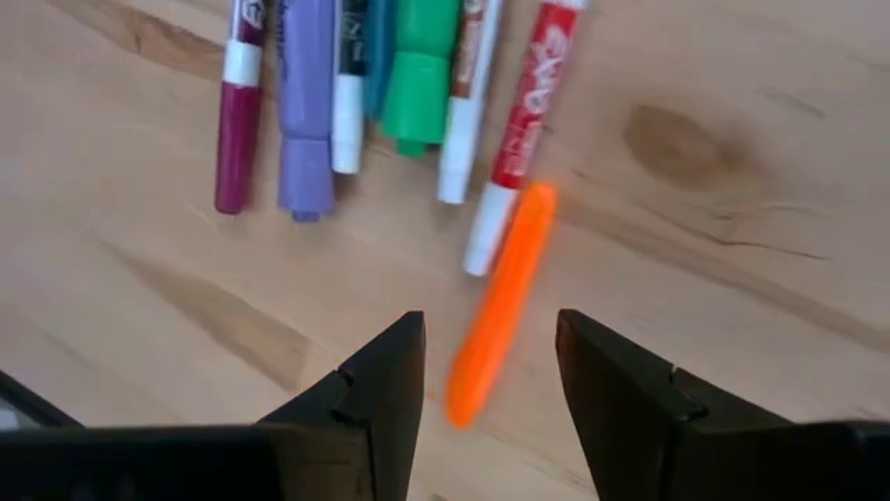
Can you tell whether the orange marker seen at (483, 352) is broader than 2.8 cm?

Nope.

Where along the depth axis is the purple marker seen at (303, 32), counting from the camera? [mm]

130 mm.

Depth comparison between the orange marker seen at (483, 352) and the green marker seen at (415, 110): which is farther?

The orange marker.

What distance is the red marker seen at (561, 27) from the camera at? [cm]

11.6 cm.

